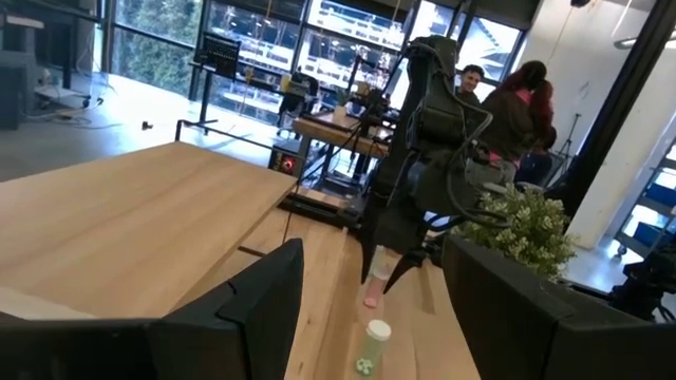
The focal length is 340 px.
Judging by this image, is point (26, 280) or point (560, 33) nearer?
point (26, 280)

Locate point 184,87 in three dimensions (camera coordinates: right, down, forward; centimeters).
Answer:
(-192.2, -130.0, 415.6)

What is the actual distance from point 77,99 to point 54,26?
0.682 m

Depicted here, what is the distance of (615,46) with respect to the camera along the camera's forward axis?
4.012 meters

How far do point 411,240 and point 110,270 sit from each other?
0.325 m

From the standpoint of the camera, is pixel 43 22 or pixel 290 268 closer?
pixel 290 268

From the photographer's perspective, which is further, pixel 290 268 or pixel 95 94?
pixel 95 94

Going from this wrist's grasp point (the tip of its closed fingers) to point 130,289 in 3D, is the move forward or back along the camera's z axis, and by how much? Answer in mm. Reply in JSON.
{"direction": "forward", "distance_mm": 105}

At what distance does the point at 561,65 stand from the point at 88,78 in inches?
218.88

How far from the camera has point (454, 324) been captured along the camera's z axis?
54.7 centimetres

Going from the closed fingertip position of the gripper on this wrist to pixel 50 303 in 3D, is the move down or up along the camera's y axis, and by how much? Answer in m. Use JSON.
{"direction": "down", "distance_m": 0.042}

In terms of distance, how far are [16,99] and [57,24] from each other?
3.210 ft

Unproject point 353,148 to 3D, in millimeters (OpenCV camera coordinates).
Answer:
(68, -263, 1999)

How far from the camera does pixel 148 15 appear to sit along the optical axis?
13.047 ft

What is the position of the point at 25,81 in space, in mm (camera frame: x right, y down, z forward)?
(-2589, -916, 2777)

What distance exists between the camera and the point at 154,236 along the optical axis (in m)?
0.274

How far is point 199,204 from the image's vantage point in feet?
1.146

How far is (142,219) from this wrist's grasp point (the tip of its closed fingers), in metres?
0.257

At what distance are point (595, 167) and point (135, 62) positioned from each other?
15.836 ft

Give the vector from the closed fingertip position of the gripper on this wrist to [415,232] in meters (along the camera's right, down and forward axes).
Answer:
(0.086, 0.032, 0.335)

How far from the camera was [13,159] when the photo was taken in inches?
89.34

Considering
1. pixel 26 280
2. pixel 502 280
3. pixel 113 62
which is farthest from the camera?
pixel 113 62

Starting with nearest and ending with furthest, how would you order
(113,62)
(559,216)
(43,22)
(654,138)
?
(559,216) < (43,22) < (654,138) < (113,62)

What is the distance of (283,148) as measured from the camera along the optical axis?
269.2 centimetres

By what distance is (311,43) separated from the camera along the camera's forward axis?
13.004 ft

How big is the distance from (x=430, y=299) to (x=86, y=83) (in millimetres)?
4585

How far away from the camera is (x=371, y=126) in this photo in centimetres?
204.7
